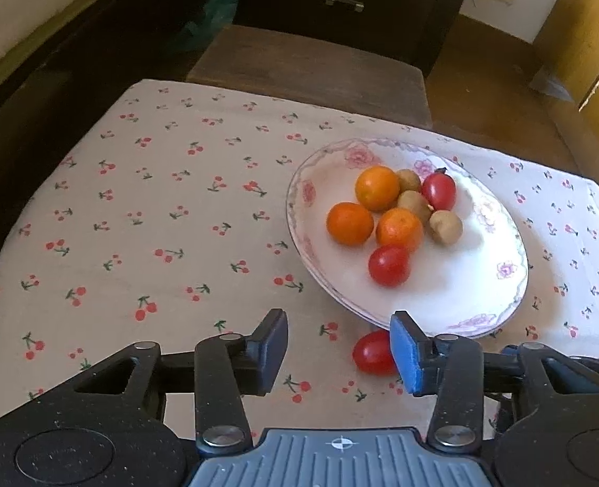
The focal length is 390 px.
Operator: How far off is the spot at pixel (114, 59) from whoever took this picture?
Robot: 39.4 cm
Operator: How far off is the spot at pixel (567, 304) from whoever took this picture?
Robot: 28.6 cm
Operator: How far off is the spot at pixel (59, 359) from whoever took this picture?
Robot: 19.4 cm
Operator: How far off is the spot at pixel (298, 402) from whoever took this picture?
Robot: 21.3 cm
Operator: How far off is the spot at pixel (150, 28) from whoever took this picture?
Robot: 46.5 cm
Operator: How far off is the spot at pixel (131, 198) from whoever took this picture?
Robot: 27.6 cm
